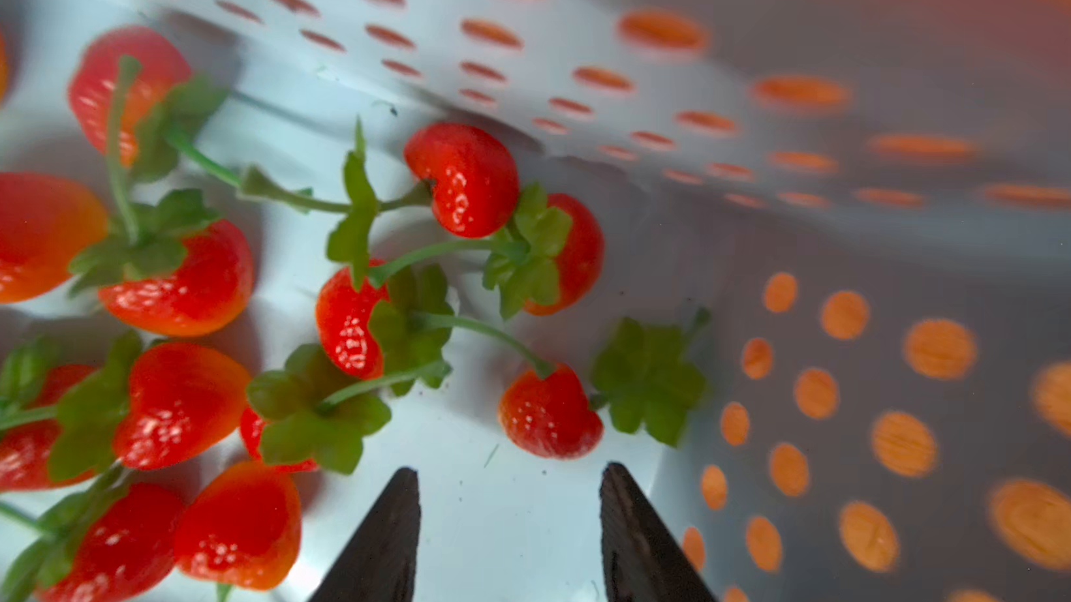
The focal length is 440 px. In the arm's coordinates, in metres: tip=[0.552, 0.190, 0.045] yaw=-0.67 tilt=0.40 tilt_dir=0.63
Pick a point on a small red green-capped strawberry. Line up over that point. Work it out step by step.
Small red green-capped strawberry: at (579, 261)
Where the gripper would land: (510, 459)
Offset right in the image ~ 0.014 m
Offset up in the image ~ 0.047 m
Image right, in the arm's axes = (cos(yaw), sin(yaw)) = (cos(-0.67), sin(-0.67)) = (0.784, -0.621)
Image up, in the arm's axes = (-sin(yaw), cos(yaw)) = (0.621, 0.784)
Move = offset right * image right + offset up * image up = 0.014 * (0.784, -0.621) + 0.047 * (0.621, 0.784) = (0.040, 0.028) m
New position = tip + move = (0.552, 0.190) + (0.040, 0.028) = (0.592, 0.218) m
Length of the move = sqrt(0.040**2 + 0.028**2) = 0.049 m
Lined up before the move (within 0.02 m)? 0.049 >= 0.02, so no
